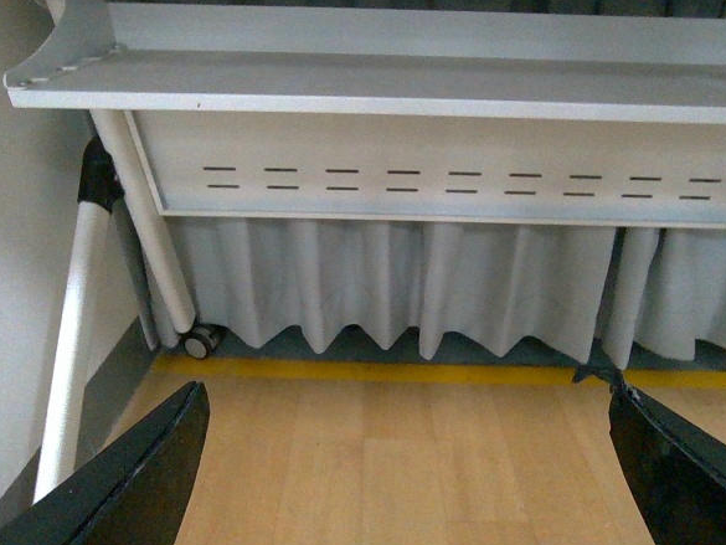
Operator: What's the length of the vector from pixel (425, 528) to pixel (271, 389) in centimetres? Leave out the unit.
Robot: 34.2
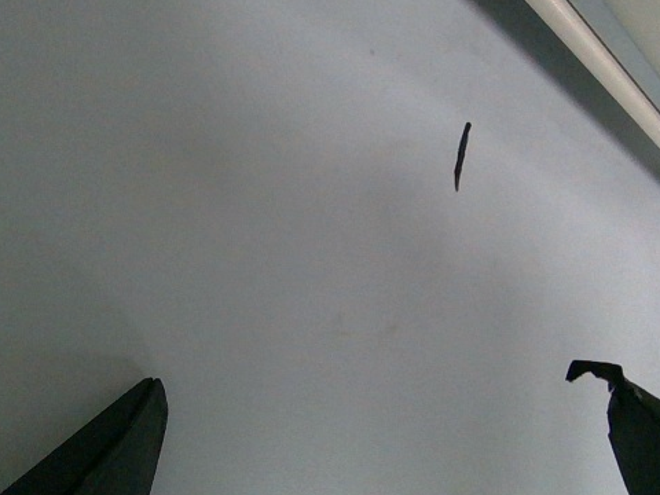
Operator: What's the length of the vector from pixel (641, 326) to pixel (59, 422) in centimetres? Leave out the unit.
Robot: 25.8
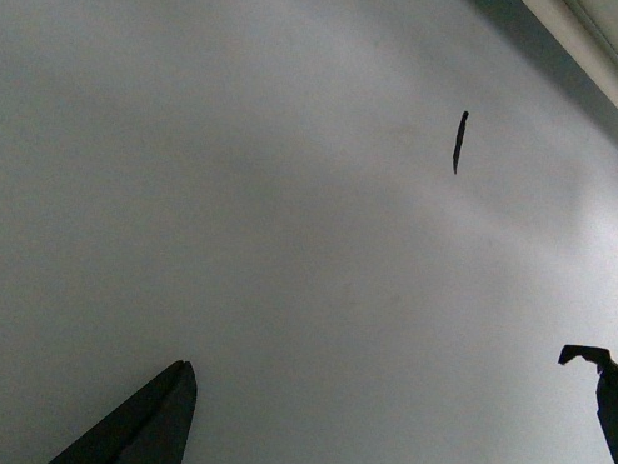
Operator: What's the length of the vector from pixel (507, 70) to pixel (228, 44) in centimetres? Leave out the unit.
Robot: 11.3
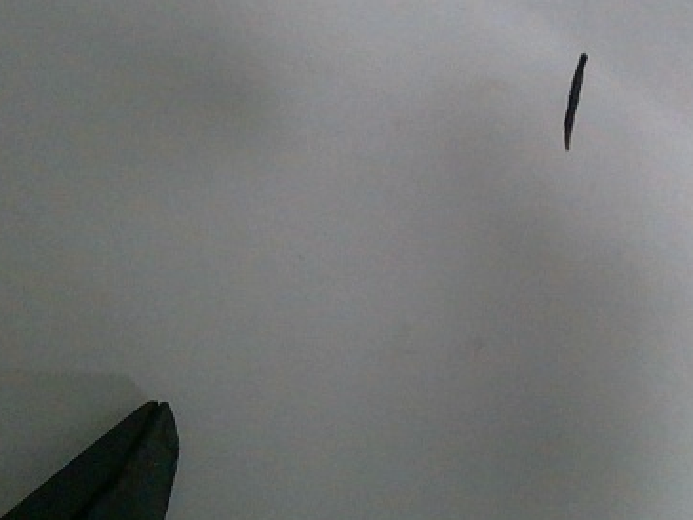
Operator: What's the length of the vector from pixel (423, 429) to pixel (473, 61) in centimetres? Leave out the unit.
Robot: 6.7
